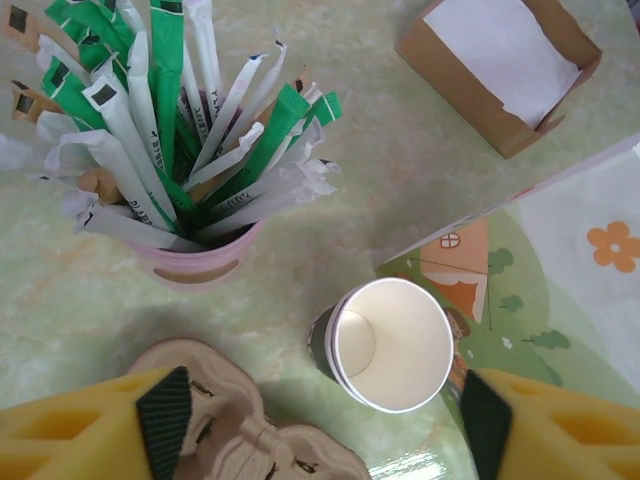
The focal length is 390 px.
The spot at pixel (x=572, y=202) sits 7.8 in from the camera.
The cup @ (x=391, y=345) sits 13.6 in from the camera.
The spot at pixel (x=111, y=60) sits 7.0 in from the camera.
The spot at pixel (x=362, y=190) sits 17.1 in from the camera.
The spot at pixel (x=348, y=212) sits 16.6 in from the camera.
The spot at pixel (x=465, y=152) sits 19.2 in from the camera.
Of the spot at pixel (x=339, y=460) and the spot at pixel (x=109, y=124), nearest the camera position is the spot at pixel (x=109, y=124).
